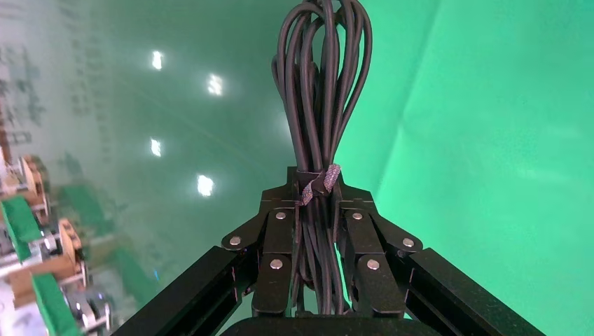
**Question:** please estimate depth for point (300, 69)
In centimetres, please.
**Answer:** Approximately 14.1 centimeters

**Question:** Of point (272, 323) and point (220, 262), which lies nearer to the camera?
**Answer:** Point (272, 323)

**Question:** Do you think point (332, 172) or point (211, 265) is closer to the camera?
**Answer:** Point (211, 265)

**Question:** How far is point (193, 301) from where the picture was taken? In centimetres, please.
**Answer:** Approximately 8.2 centimeters

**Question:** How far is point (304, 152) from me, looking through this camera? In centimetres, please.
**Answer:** Approximately 15.0 centimeters

